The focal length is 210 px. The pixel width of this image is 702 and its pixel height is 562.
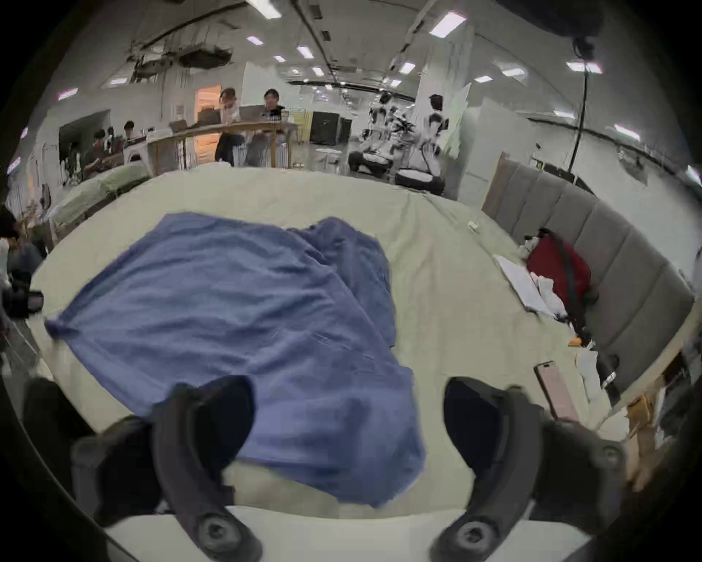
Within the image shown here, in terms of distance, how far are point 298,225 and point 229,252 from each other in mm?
185

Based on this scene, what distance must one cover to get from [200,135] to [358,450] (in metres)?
2.418

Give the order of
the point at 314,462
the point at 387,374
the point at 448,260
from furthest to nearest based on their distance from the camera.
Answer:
the point at 448,260 → the point at 387,374 → the point at 314,462

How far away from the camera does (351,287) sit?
1.042ft

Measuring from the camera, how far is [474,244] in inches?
23.10

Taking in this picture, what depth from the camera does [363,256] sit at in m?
0.371

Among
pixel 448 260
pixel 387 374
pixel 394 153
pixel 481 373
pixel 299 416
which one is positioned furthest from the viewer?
pixel 394 153

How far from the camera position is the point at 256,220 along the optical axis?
481 mm

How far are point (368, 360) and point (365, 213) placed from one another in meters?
0.482

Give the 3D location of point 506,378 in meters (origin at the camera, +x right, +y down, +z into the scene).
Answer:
(0.241, 0.151, 0.240)

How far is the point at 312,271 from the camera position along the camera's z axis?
0.329 metres

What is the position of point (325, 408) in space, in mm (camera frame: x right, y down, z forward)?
(-26, 128, 185)

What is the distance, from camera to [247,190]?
654mm

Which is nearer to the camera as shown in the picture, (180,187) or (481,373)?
(481,373)

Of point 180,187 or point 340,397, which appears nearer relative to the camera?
point 340,397

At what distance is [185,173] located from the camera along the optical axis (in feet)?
2.806

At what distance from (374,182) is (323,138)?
7.465m

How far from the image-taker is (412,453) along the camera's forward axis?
0.513 ft

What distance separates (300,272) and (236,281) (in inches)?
4.21

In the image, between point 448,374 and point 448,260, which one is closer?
point 448,374

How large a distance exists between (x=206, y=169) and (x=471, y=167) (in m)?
3.121

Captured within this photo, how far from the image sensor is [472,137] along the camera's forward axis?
2.176 metres

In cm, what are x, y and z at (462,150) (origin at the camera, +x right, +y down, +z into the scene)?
(172.4, -202.9, 251.3)
